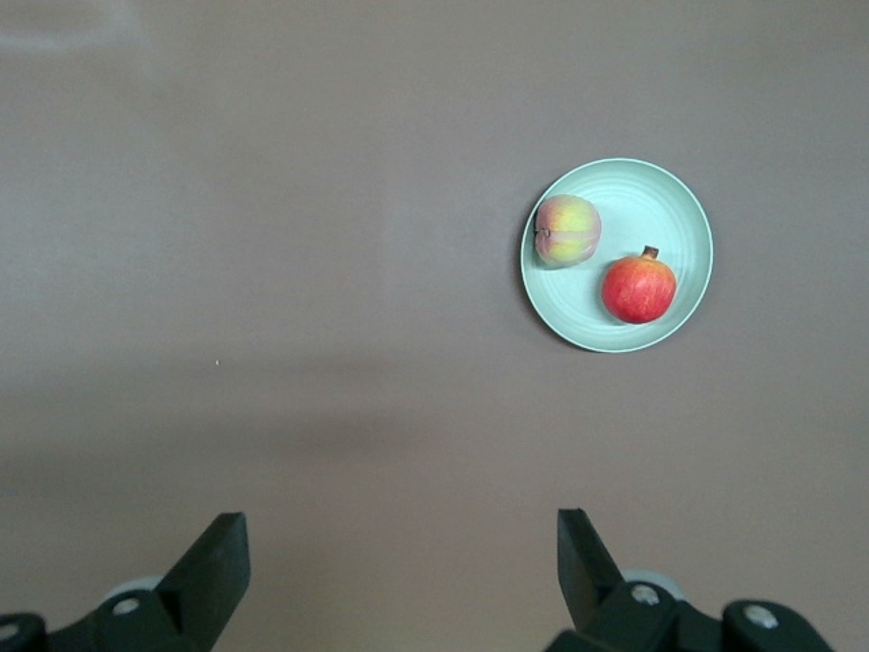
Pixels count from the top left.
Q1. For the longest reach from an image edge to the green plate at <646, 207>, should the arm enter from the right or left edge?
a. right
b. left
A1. b. left

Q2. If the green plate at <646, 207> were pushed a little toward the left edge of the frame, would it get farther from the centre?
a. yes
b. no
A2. b. no

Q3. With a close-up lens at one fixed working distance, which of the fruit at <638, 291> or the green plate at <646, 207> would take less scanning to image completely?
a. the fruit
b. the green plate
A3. a. the fruit

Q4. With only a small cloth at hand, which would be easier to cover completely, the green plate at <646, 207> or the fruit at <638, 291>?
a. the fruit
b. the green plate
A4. a. the fruit

